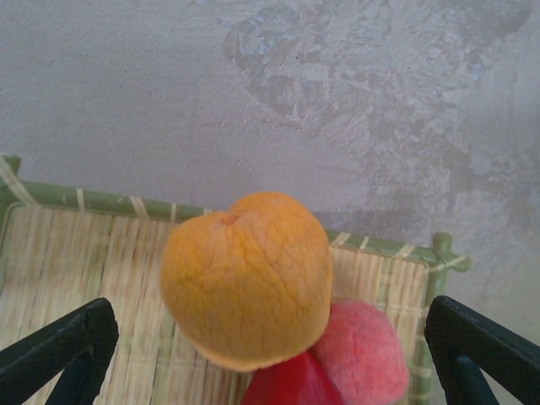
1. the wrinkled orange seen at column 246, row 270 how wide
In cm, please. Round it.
That'd be about 6 cm.
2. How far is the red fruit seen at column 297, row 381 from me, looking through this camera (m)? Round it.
Roughly 0.12 m.
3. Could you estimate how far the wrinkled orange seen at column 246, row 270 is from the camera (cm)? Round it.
Its depth is about 10 cm.
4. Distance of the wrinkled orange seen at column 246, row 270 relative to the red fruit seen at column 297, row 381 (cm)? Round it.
That's roughly 5 cm.
